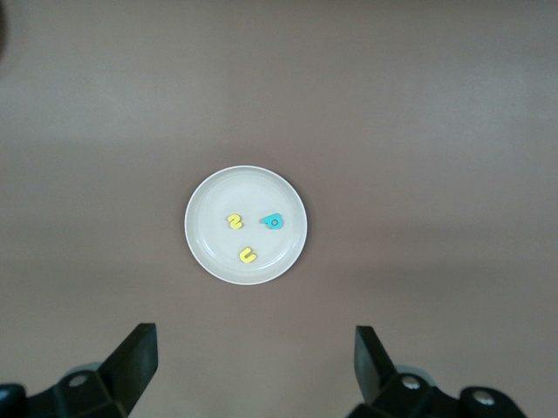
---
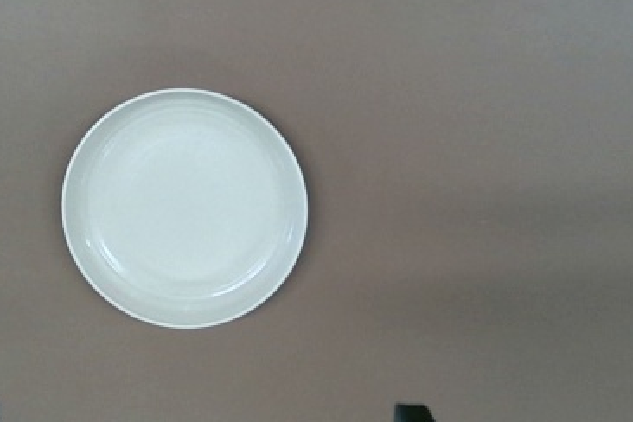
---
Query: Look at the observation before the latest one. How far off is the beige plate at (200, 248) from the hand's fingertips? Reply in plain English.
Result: Distance from the fingertips to the beige plate at (200, 248): 419 mm.
